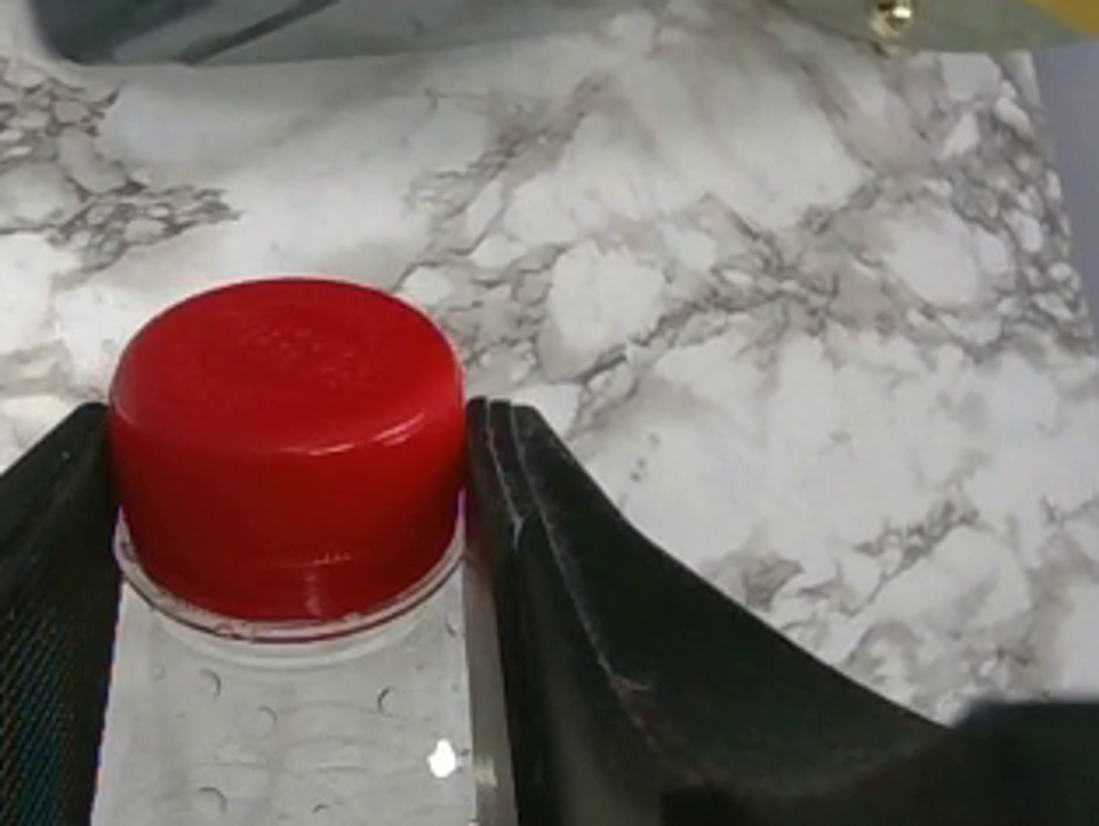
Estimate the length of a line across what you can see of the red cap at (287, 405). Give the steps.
Real size ≈ 3.2 cm
Endpoints: (287, 281), (287, 621)
Apparent size = 621 - 281 = 340 px
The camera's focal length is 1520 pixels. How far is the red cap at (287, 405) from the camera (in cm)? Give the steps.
Depth = focal length · real size / apparent size = 1520 · 3.2 / 340 = 14.3 cm
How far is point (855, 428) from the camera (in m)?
0.693
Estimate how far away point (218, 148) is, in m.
0.510
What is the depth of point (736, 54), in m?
0.693
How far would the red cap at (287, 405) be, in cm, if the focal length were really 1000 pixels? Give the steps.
Depth = focal length · real size / apparent size = 1000 · 3.2 / 340 = 9.4 cm
